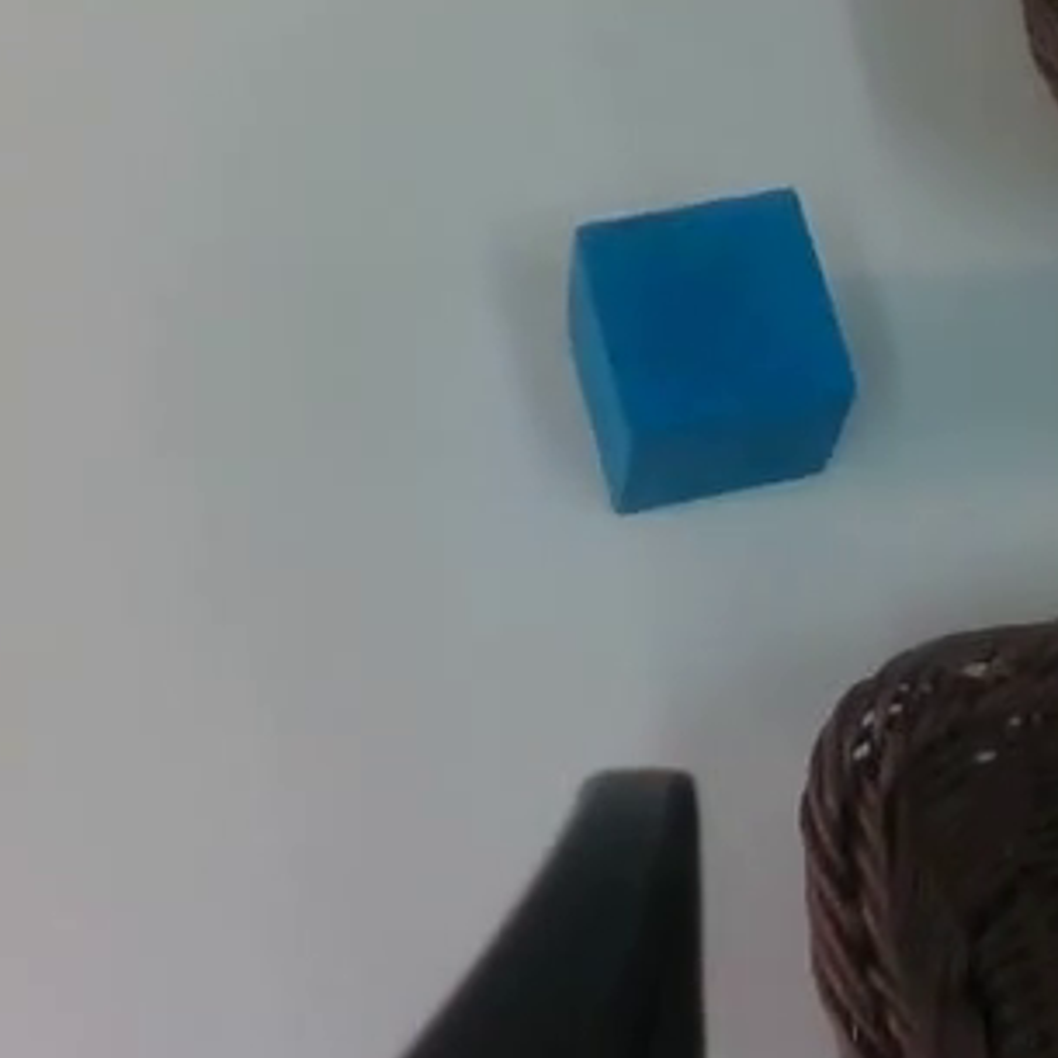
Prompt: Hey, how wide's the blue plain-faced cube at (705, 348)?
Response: 5.8 cm

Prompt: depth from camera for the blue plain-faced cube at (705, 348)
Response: 43.8 cm

